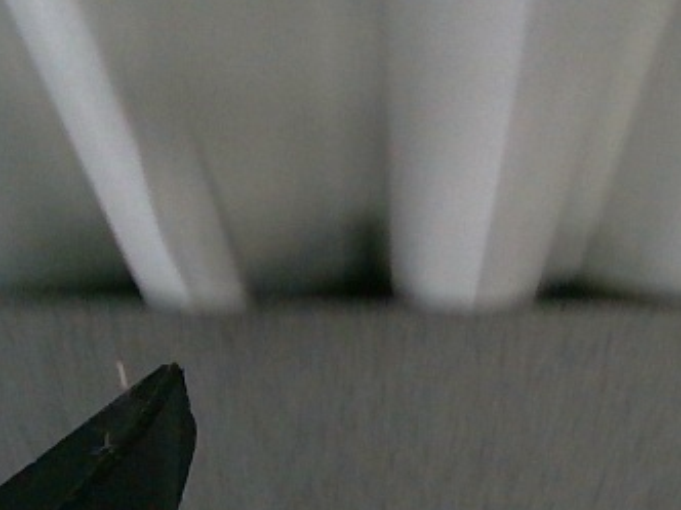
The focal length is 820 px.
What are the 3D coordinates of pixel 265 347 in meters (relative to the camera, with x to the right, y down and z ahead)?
(-0.037, 0.047, 0.431)

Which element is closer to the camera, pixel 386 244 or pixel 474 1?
pixel 474 1

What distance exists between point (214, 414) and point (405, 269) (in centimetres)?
11.7

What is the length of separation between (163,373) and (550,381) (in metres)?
0.34

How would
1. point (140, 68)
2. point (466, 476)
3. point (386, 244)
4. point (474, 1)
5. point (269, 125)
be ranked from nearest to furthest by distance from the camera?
point (474, 1)
point (140, 68)
point (269, 125)
point (466, 476)
point (386, 244)

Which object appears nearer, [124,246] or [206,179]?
[206,179]

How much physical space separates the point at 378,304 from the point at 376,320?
14 mm

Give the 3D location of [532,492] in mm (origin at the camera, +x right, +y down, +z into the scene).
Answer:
(89, 111, 377)

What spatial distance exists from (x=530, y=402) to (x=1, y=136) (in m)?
0.28

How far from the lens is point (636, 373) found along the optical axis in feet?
1.33

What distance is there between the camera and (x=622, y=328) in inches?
16.64

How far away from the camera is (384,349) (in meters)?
0.42

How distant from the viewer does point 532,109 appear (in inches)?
11.36

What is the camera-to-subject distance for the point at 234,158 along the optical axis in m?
0.35

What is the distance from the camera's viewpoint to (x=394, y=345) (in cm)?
42.7

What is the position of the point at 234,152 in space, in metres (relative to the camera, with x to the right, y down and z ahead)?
(-0.043, -0.043, 0.345)

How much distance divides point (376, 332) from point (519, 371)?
0.08 meters

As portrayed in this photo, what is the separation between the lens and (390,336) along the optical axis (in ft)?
1.41

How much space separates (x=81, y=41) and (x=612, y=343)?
0.960 ft

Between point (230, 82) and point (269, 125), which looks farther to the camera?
point (269, 125)

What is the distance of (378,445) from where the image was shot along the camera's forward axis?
15.58 inches

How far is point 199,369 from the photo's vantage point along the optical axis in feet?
1.40

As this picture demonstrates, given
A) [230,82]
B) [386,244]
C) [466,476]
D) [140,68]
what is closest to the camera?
[140,68]
